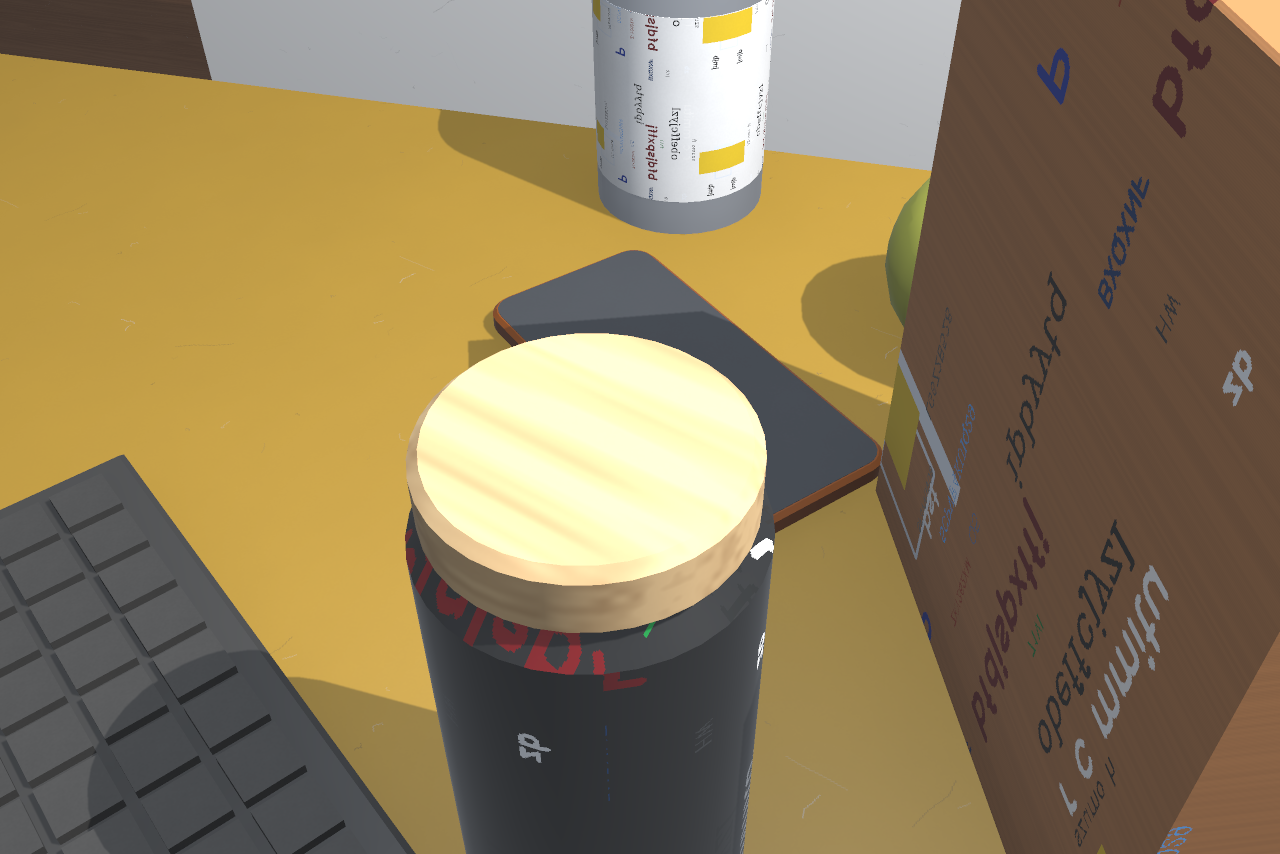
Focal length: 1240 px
Q1. Which is nearer to us in this shot, the point at [1052, 506] or the jar at pixel [593, 595]?
A1. jar at pixel [593, 595]

Q2. Which is nearer to us in this shot, the point at [89, 3] or the point at [593, 124]?
A2. point at [593, 124]

Q3. Which is nearer to us in this shot, the point at [582, 818] or the point at [281, 586]?
A3. point at [582, 818]

Q4. Which is nearer to us in this shot, the point at [221, 236] or the point at [554, 778]?
A4. point at [554, 778]

Q5. Determine the distance from the point at [554, 778] to the jar at pixel [593, 595]. Measure in centimetres.
A5. 4.7

